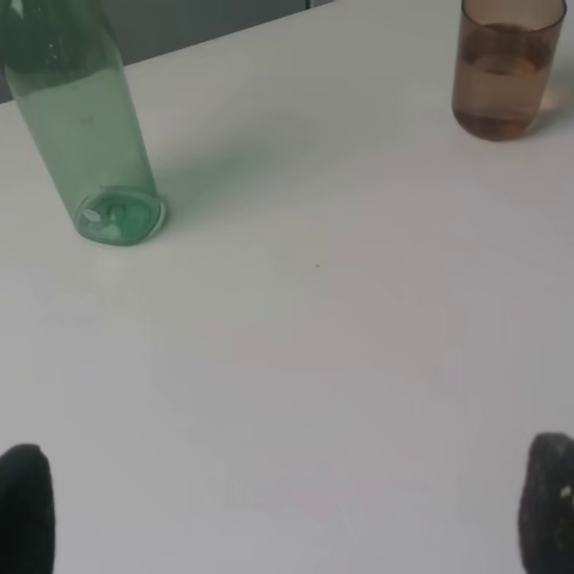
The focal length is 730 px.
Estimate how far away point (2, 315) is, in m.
0.466
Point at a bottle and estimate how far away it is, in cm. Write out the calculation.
Position in the image: (80, 121)
Endpoints: (32, 133), (130, 100)
Size in pixels = √((130 − 32)² + (133 − 100)²) = 103 px
Actual size ≈ 6.0 cm
Distance = focal length × actual size / size in pixels = 730 × 6.0 / 103 = 42.5 cm
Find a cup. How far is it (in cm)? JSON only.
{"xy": [504, 67], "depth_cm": 47.8}
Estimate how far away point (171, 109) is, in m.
0.591
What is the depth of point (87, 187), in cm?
45.7
